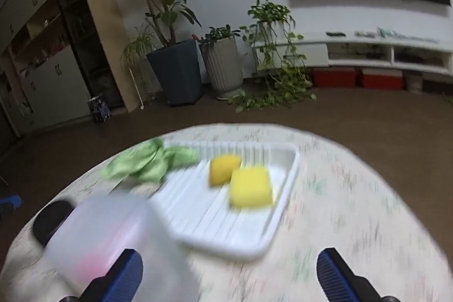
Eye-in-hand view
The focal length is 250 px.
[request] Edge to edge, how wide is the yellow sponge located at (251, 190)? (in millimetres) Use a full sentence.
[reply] The breadth of the yellow sponge located at (251, 190) is about 56 millimetres.
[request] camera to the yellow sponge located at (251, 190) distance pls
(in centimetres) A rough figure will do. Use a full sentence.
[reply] In camera coordinates, the yellow sponge located at (251, 190) has a depth of 33 centimetres.
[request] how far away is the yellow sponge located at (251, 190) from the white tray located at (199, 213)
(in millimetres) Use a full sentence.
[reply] The distance of the white tray located at (199, 213) from the yellow sponge located at (251, 190) is about 83 millimetres.
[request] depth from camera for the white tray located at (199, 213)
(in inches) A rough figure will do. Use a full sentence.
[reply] In this image, the depth of the white tray located at (199, 213) is roughly 14 inches.
